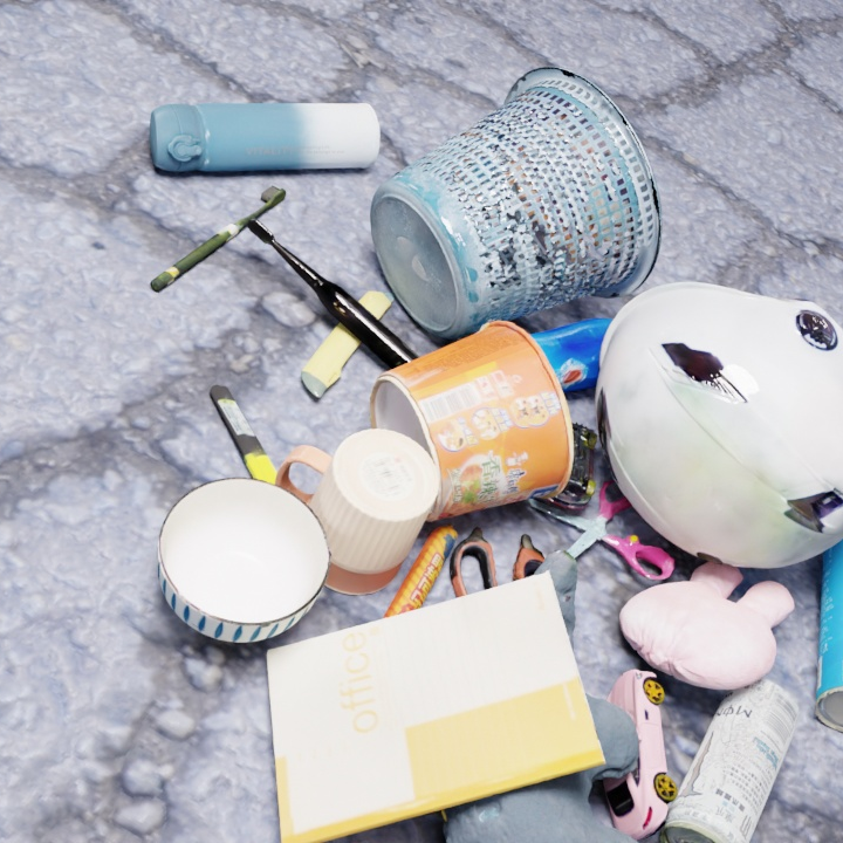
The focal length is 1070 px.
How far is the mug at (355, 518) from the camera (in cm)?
79.0
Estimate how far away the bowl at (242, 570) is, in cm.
75.0
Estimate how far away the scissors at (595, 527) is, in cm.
91.2
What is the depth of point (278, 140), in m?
0.996
